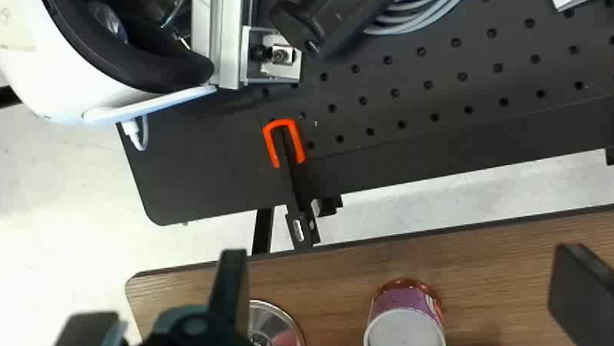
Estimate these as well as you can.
Compute the norm of the vector from the silver lid at (274, 325) to the spot at pixel (399, 246). (in cm) No need to be exact. It may not be in the frame, in which case answer 'not visible'. -> approximately 15 centimetres
What's the distance from my viewpoint to the spot at pixel (171, 239)? (in cm) No need to be exact. -> approximately 138 centimetres
How much distance separates the camera from the spot at pixel (306, 21)? (in cm) No need to be exact. -> approximately 39 centimetres
At which pixel can you see any bench, and how far away, in cm? It may not be in the frame, in which case answer 'not visible'. -> (497, 265), 48 centimetres
